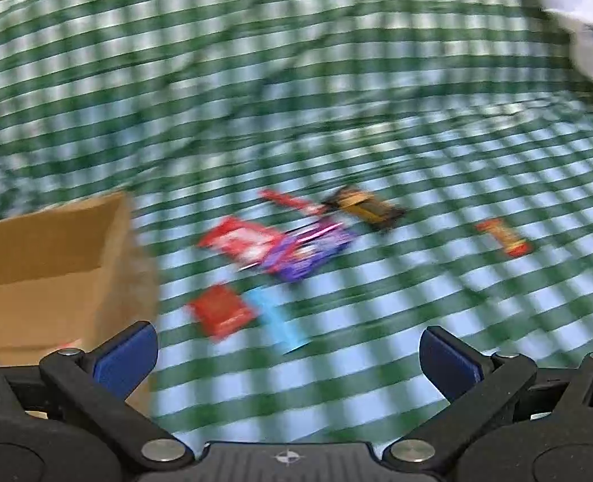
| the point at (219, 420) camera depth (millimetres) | 355 |
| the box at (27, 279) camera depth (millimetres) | 510 |
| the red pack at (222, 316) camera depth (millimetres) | 457 |
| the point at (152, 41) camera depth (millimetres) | 638 |
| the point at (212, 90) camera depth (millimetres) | 676 |
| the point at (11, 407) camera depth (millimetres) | 61 |
